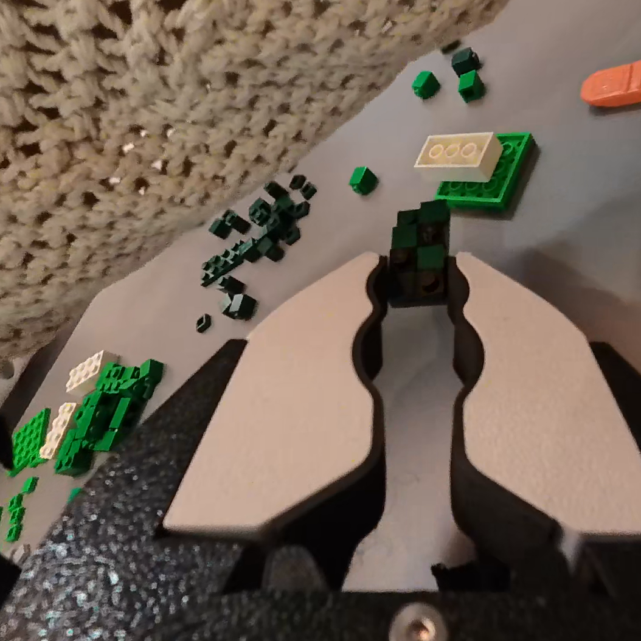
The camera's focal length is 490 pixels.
Q1. the depth at the green plate located at (x=499, y=190), in cm?
A1. approx. 17.2 centimetres

Q2. Which of the spot at pixel (x=72, y=311) or the spot at pixel (x=19, y=407) is the shorter distance from the camera?
A2. the spot at pixel (x=72, y=311)

Q3. i need the depth for the white brick located at (x=455, y=152)
Measure in cm.
A3. approx. 18.0 centimetres

Q4. Looking at this photo, is the spot at pixel (x=27, y=228) or the spot at pixel (x=485, y=259) farther from where the picture was taken?
A4. the spot at pixel (x=485, y=259)

Q5. Is the spot at pixel (x=93, y=174) farther from the camera than the spot at pixel (x=589, y=390), or is it the other way around?
A5. the spot at pixel (x=93, y=174)

